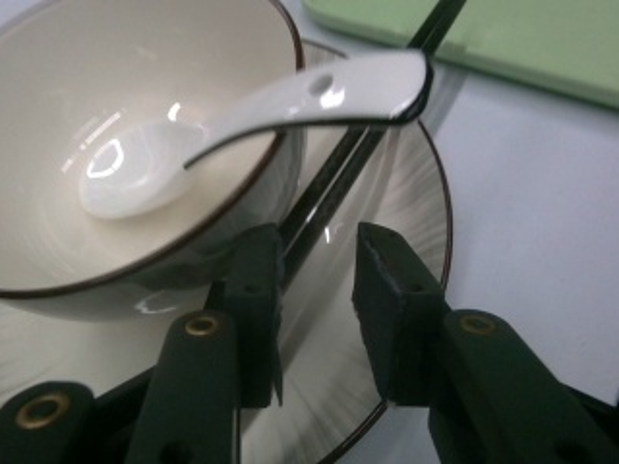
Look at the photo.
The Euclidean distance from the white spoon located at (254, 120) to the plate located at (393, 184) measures 0.08 m.
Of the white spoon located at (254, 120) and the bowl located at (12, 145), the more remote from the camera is the bowl.
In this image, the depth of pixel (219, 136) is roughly 0.10 m.
